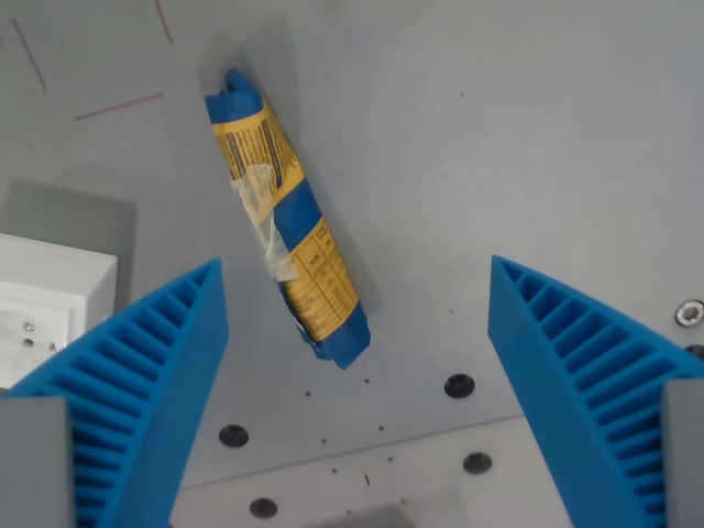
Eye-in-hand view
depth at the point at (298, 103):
32.1 centimeters.
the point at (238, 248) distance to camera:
35.2 centimeters.
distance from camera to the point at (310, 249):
32.6 centimeters.
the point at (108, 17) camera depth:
30.2 centimeters.
